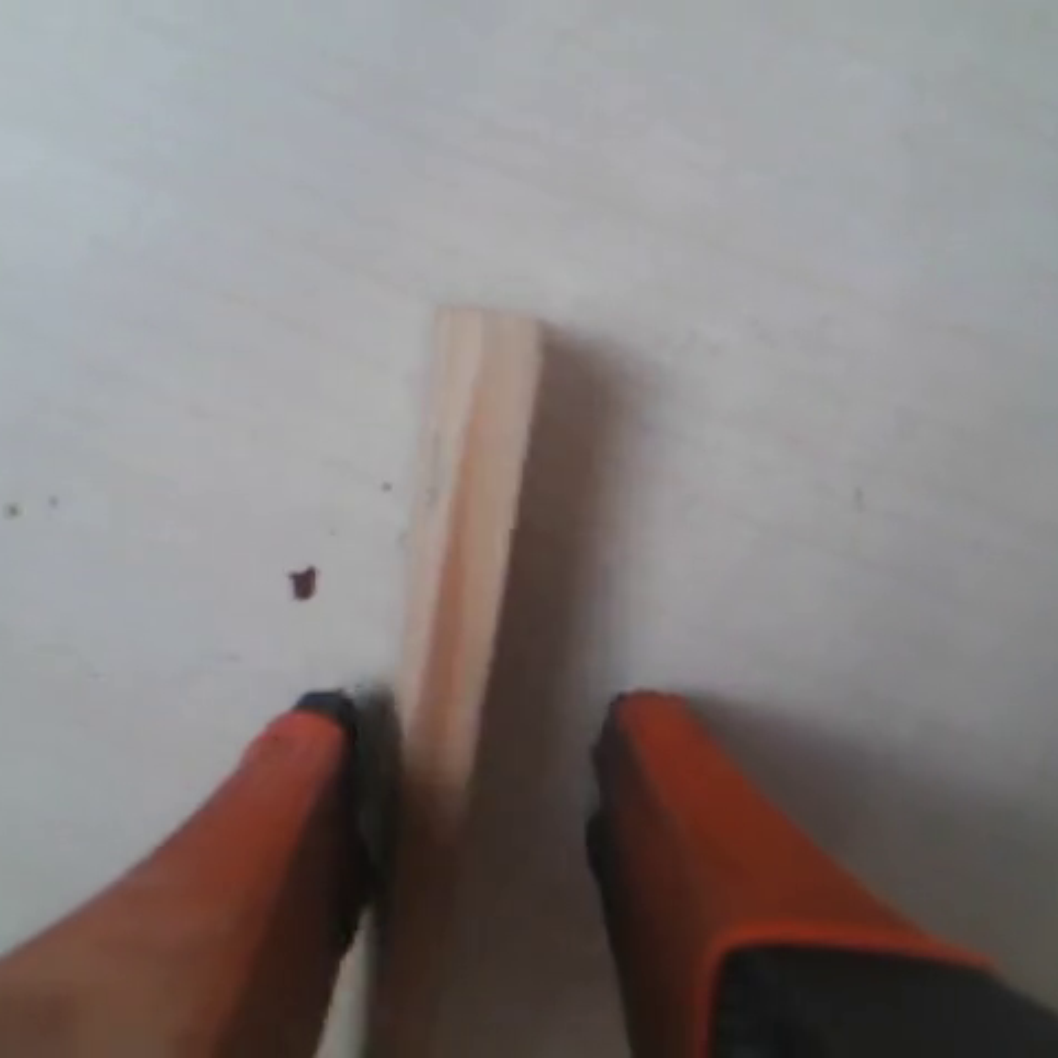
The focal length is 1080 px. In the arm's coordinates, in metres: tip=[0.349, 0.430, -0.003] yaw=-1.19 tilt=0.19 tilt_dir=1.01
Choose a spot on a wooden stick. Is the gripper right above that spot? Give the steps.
Wooden stick: pixel (488, 351)
Spot straight below the gripper: (488, 773)
Error right in the picture: about 0.000 m
Error up in the picture: about 0.048 m
Picture right, in the arm's axes = (cos(yaw), sin(yaw)) = (cos(-1.19), sin(-1.19)) = (0.372, -0.928)
Picture up, in the arm's axes = (-sin(yaw), cos(yaw)) = (0.928, 0.372)
Move = error right * picture right + error up * picture up = 0.000 * (0.372, -0.928) + 0.048 * (0.928, 0.372) = (0.045, 0.018) m
Goal = tip + move = (0.349, 0.430) + (0.045, 0.018) = (0.394, 0.448) m
Length of the move = sqrt(0.045^2 + 0.018^2) = 0.048 m
Lined up (within 0.02 m)? 0.048 >= 0.02, so no
